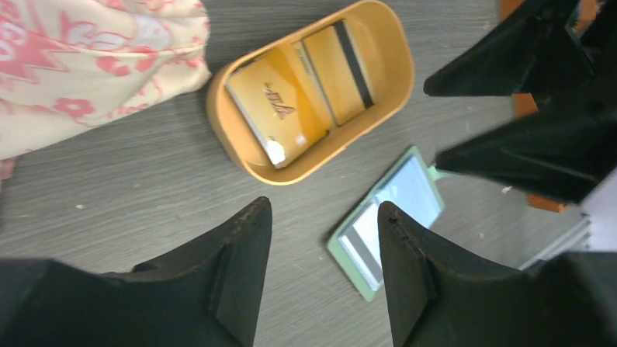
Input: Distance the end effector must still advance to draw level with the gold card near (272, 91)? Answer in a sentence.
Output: Along the tool axis, the gold card near (272, 91) sits beyond the tool tip by 14.0 centimeters.
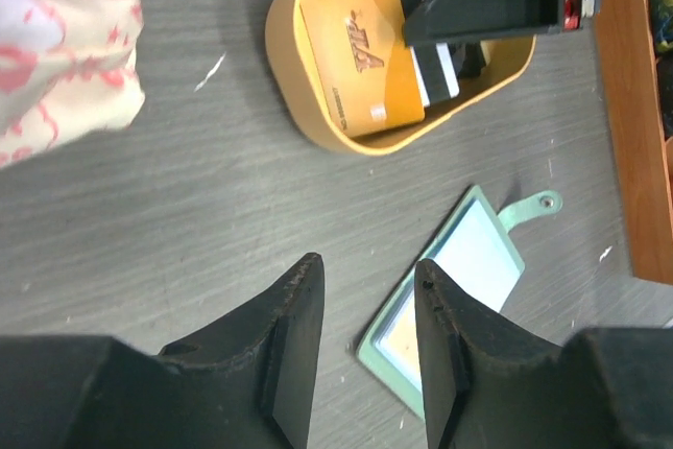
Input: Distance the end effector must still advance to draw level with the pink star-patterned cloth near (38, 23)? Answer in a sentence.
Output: Along the tool axis, the pink star-patterned cloth near (38, 23) sits beyond the tool tip by 3.9 centimeters.
